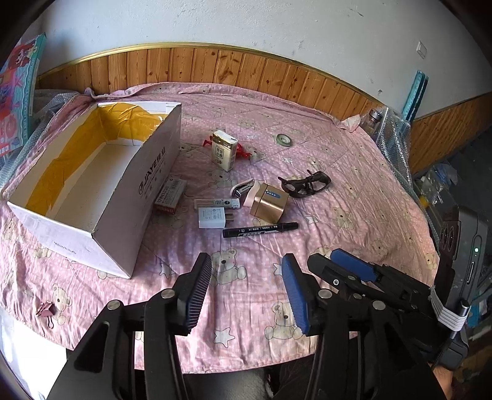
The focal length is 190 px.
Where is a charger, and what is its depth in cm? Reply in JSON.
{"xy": [211, 217], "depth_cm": 29.4}
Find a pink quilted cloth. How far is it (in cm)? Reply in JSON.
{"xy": [366, 215], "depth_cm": 41.4}
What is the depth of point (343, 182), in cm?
47.8
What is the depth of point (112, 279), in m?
0.21
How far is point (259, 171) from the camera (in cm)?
41.8
